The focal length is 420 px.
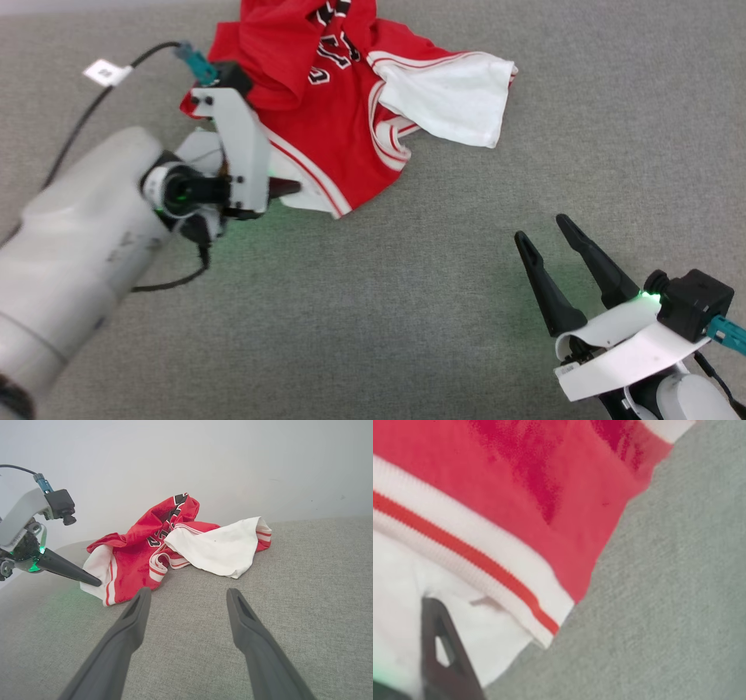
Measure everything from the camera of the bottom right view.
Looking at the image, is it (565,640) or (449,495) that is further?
(565,640)

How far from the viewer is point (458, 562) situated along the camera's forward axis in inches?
4.01

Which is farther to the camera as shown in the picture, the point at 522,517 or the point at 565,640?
the point at 565,640

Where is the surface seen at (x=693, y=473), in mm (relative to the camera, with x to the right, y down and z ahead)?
(55, -37, 205)

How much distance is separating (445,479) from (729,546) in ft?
0.592

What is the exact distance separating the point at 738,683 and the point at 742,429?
15.4cm

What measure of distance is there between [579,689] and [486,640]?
6.4cm

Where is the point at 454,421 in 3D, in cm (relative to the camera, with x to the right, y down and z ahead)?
(-2.4, -3.3, 9.9)

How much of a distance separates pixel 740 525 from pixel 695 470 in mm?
59

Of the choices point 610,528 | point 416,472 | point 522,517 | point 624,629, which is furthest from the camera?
point 624,629

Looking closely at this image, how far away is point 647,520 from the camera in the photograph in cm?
18.3

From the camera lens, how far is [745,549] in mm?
260

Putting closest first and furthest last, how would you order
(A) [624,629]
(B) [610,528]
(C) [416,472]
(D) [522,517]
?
(C) [416,472] → (D) [522,517] → (B) [610,528] → (A) [624,629]

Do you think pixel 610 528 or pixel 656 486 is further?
pixel 656 486

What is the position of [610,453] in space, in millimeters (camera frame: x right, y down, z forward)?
(14, -32, 138)

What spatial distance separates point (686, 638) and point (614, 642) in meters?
0.059

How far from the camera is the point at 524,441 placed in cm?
11.2

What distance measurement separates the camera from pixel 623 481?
0.146 metres

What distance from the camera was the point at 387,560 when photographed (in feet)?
0.292

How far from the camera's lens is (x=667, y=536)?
0.641ft

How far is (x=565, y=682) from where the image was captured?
0.520 ft

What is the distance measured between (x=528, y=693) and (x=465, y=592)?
5.4 centimetres

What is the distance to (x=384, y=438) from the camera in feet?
0.285
